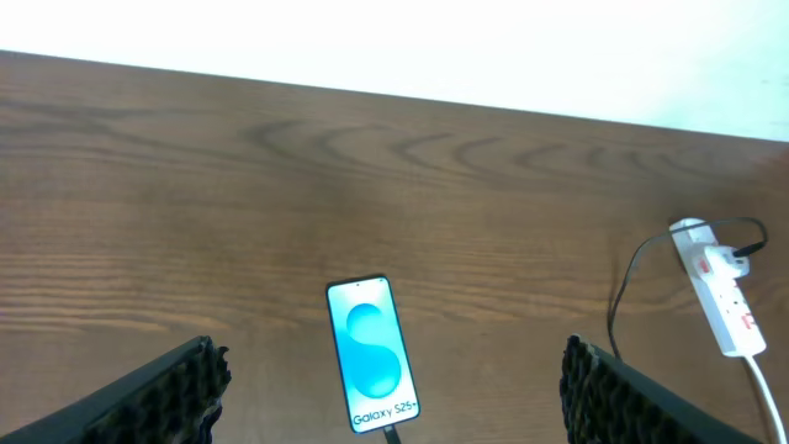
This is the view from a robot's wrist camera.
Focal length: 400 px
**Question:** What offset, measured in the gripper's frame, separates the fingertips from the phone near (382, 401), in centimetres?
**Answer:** Left 1.6 centimetres / down 28.1 centimetres / forward 22.3 centimetres

